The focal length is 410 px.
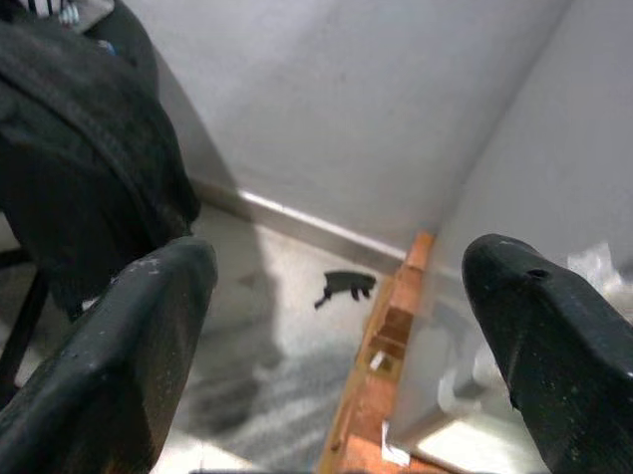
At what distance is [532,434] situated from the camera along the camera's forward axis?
76mm

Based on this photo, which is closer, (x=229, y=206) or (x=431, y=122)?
(x=431, y=122)

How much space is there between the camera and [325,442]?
0.744 meters

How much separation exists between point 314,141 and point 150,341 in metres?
0.727

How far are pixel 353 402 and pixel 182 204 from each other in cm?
41.0

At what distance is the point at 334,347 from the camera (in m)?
0.844

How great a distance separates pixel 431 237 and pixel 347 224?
18.7 centimetres

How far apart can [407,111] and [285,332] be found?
19.54 inches

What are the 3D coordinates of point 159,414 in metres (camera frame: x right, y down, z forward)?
(-0.028, 0.031, 0.071)

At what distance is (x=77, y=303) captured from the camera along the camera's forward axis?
1.401ft

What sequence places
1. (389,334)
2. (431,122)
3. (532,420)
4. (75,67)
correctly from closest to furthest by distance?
(532,420)
(75,67)
(431,122)
(389,334)

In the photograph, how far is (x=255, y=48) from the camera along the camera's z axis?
2.180 ft

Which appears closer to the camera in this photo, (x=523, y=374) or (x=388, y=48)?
(x=523, y=374)

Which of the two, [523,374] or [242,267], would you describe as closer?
[523,374]

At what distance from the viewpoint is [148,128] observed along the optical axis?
494mm

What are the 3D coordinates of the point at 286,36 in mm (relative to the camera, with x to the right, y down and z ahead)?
(-47, -313, 630)

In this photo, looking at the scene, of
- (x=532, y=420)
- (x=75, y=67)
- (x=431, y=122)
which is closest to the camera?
(x=532, y=420)

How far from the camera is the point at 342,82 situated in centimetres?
65.4

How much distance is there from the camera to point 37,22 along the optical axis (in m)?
0.468

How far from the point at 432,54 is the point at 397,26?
2.47 inches

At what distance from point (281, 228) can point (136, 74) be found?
50.8cm

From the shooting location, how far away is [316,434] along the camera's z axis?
2.464 ft

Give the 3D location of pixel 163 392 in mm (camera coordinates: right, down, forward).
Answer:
(-27, 28, 72)
